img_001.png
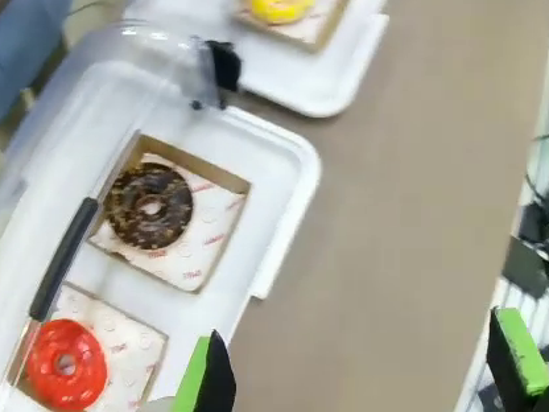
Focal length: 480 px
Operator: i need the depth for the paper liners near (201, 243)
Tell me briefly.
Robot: I'd estimate 0.50 m.
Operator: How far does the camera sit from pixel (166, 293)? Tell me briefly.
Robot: 0.49 m.
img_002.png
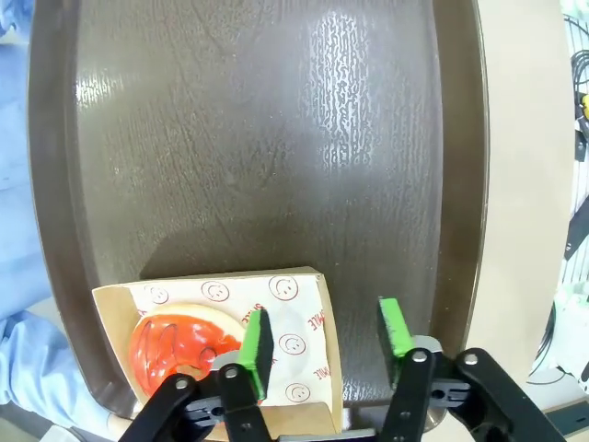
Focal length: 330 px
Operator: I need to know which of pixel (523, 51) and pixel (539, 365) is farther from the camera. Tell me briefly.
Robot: That would be pixel (539, 365).
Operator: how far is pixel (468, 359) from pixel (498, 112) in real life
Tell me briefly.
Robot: About 0.39 m.
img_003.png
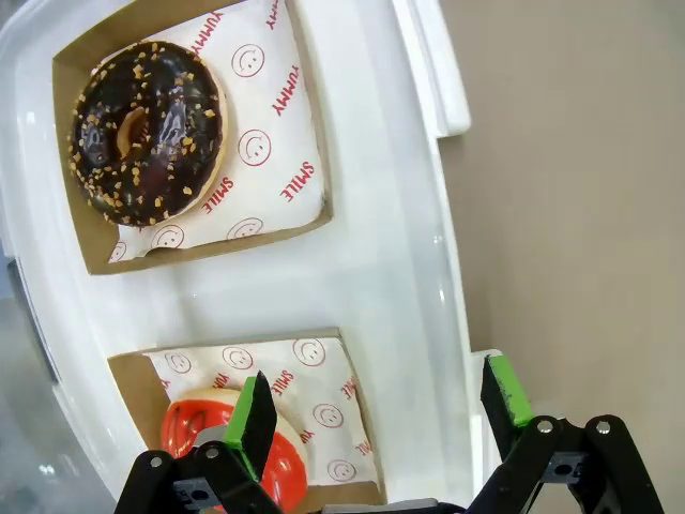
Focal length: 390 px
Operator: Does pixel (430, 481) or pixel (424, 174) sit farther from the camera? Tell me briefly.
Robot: My answer is pixel (430, 481).
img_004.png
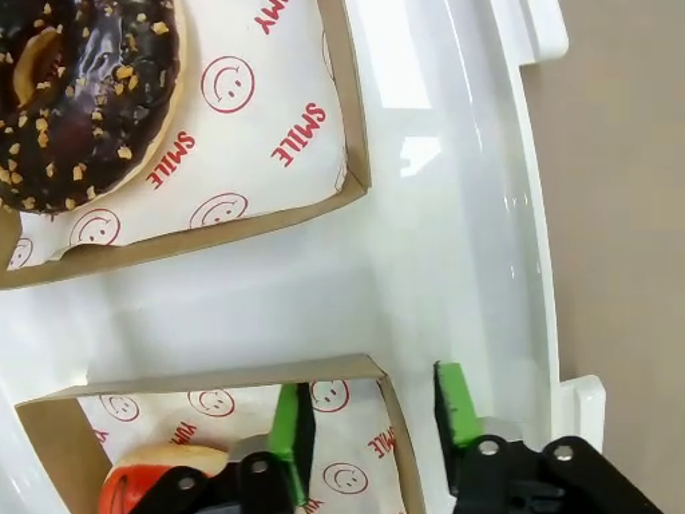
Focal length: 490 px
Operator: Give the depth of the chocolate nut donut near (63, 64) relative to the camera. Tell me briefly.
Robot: The depth is 0.11 m.
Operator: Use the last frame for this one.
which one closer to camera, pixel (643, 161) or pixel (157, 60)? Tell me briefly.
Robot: It looks like pixel (157, 60) is nearer.
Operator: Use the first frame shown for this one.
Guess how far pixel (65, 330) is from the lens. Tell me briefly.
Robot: 0.44 m.
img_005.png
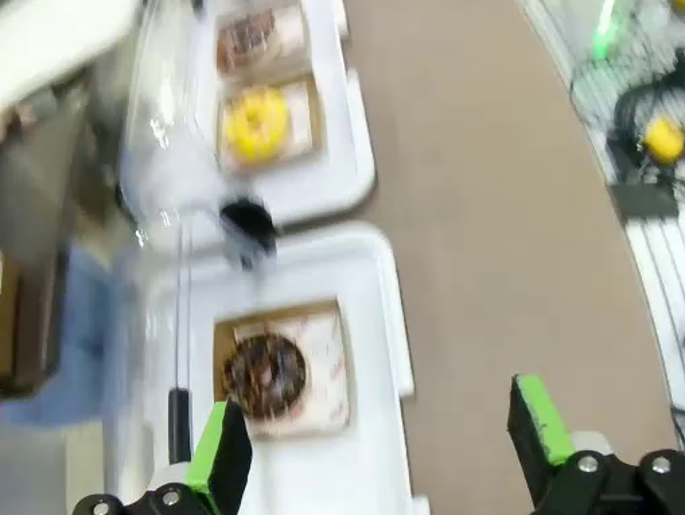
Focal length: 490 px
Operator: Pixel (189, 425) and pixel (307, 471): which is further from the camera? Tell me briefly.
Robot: Probably pixel (307, 471).
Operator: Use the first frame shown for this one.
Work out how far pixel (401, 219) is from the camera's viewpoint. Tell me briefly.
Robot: That's 0.53 m.
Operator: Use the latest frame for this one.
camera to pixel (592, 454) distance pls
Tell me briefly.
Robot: 0.09 m.
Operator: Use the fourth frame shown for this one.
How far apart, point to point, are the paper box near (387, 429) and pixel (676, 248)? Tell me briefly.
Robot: That's roughly 0.12 m.
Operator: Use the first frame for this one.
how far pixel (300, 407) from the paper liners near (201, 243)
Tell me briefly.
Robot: About 0.20 m, straight-line.
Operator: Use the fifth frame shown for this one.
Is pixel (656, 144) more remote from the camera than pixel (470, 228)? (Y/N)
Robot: Y
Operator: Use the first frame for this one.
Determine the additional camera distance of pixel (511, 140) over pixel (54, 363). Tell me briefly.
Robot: Just about 0.15 m.
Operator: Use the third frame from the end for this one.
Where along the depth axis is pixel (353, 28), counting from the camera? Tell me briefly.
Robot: That's 0.16 m.
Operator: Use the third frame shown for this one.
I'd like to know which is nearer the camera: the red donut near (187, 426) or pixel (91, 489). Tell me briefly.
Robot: The red donut near (187, 426), it seems.
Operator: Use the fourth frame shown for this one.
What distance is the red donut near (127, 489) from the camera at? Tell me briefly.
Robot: I'd say 0.16 m.
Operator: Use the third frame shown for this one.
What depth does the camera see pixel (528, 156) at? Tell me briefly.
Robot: The camera is 0.17 m from pixel (528, 156).
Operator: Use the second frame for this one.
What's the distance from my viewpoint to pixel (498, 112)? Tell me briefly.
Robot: Looks like 0.36 m.
